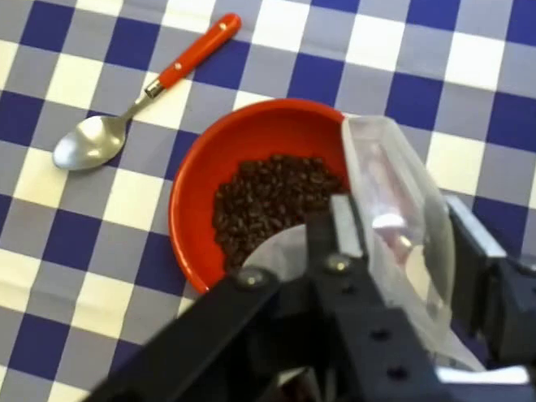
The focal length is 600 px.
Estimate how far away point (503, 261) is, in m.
0.132
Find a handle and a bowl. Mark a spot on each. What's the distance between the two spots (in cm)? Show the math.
Handle: pixel (220, 32), depth ~ 51.3 cm
Bowl: pixel (281, 126), depth ~ 46.2 cm
Offset in the image plane ~ 9.9 cm
Depth offset = 51.3 - 46.2 = 5.1 cm
Distance = sqrt(offset in the image plane**2 + depth offset**2) = sqrt(9.9**2 + 5.1**2) = 11.1 cm
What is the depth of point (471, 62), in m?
0.497
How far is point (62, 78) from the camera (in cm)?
53.5
